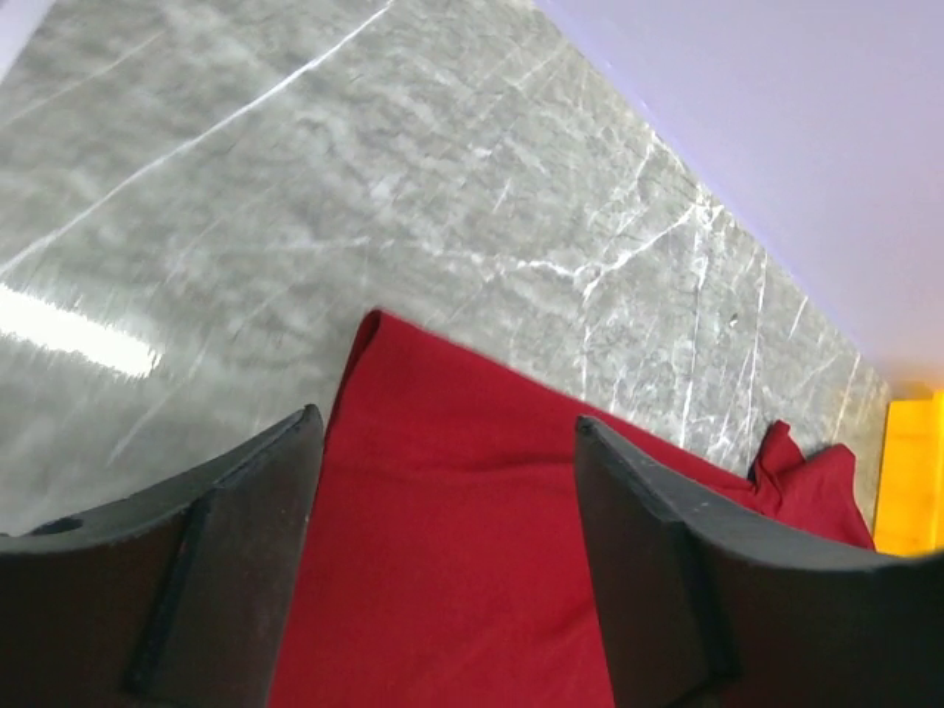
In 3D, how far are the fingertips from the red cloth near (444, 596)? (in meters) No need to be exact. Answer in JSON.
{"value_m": 0.21}
